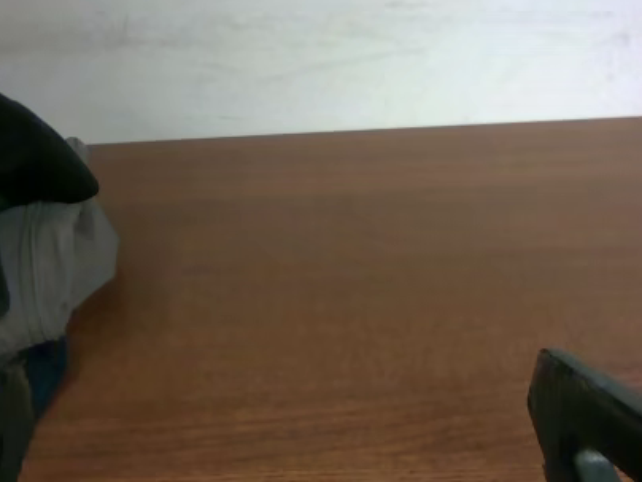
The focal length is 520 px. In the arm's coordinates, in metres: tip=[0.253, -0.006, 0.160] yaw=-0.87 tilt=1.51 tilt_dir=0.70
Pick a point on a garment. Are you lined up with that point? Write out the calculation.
Garment: at (58, 241)
Where the gripper would land, going straight down: below the picture
Offset right in the picture ≈ -0.145 m
Offset up in the picture ≈ 0.198 m
Picture right, in the arm's axes = (cos(yaw), sin(yaw)) = (cos(-0.87), sin(-0.87)) = (0.645, -0.764)
Picture up, in the arm's axes = (-sin(yaw), cos(yaw)) = (0.764, 0.645)
Move = offset right · picture right + offset up · picture up = -0.145 · (0.645, -0.764) + 0.198 · (0.764, 0.645) = (0.058, 0.238) m
Target = tip + move = (0.253, -0.006) + (0.058, 0.238) = (0.311, 0.232) m
Length of the move = √(0.058² + 0.238²) = 0.245 m
Lined up (within 0.02 m)? 0.245 ≥ 0.02, so no
